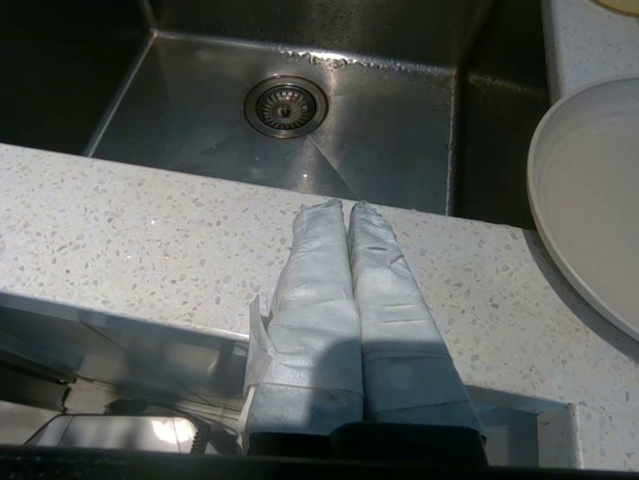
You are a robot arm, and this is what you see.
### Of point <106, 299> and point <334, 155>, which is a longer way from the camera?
Point <334, 155>.

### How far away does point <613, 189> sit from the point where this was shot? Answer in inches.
10.5 in.

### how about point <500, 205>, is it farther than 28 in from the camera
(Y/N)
N.

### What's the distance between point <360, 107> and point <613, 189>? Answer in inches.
15.8 in.

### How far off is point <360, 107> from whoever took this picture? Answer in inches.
24.2 in.

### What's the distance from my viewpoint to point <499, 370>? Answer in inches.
8.7 in.

